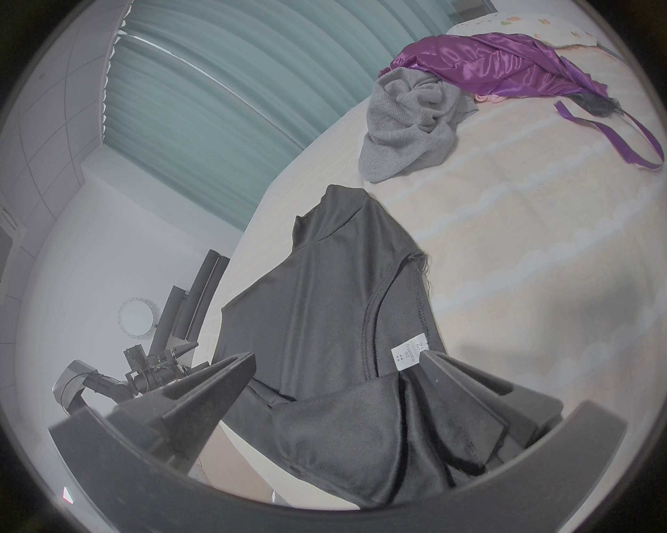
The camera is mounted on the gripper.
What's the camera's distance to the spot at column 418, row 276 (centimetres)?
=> Close to 15.5 cm.
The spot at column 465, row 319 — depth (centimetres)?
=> Somewhere near 11.4 cm.
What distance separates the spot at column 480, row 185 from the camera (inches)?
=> It's roughly 5.7 in from the lens.
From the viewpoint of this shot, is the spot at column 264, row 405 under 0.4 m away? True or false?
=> true
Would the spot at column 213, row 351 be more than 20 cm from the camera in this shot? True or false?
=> true
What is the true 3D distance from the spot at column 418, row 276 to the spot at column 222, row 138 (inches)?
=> 78.2 in
